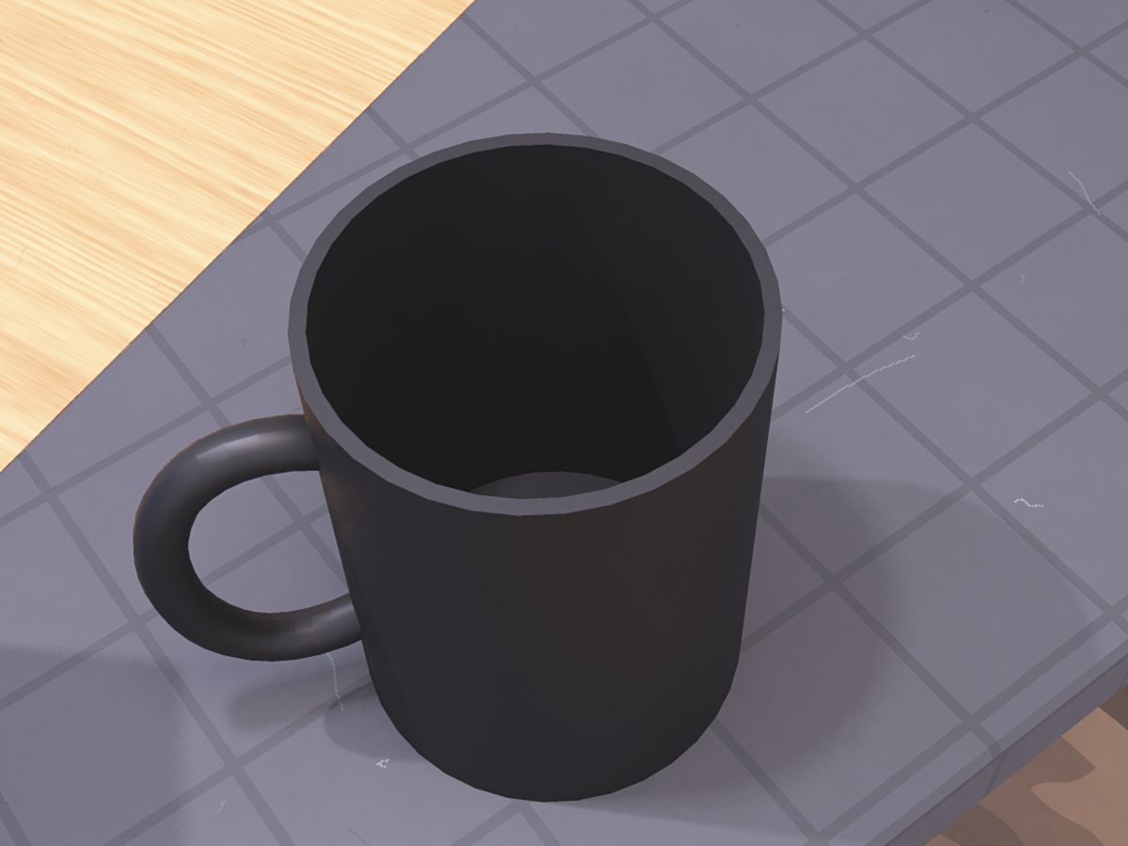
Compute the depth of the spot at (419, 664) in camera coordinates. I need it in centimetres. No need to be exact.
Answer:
31
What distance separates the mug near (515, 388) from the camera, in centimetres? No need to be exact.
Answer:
36
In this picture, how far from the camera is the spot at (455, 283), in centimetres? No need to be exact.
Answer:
33
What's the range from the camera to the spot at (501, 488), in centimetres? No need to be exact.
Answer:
39
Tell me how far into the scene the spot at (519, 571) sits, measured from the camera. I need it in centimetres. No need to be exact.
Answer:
27
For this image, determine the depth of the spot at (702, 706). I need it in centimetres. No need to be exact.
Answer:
34
